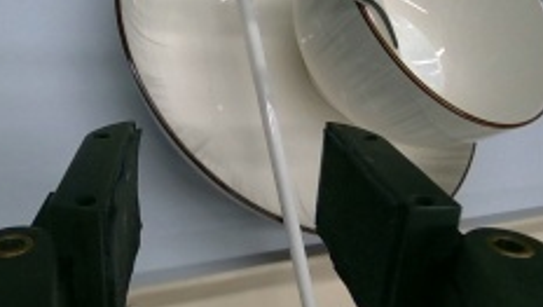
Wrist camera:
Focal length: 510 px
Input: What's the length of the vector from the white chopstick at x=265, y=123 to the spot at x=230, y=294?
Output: ~6.7 cm
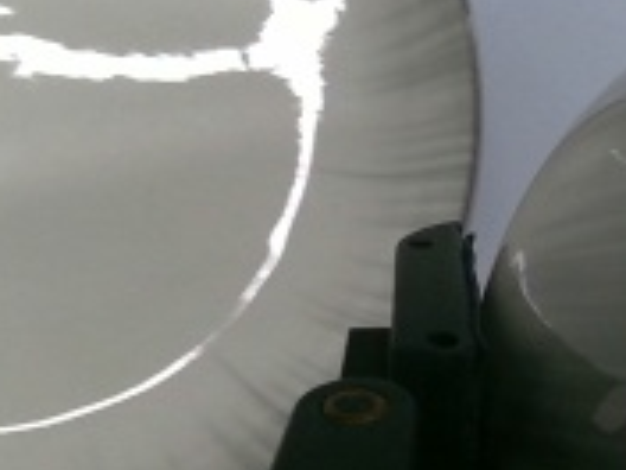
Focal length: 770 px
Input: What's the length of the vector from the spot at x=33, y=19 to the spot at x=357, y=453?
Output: ~12.5 cm
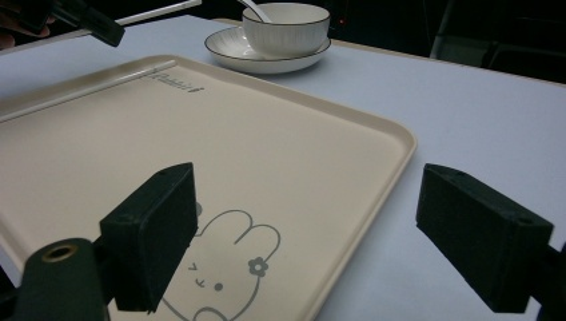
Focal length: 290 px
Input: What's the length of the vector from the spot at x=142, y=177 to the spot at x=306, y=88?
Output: ~21.8 cm
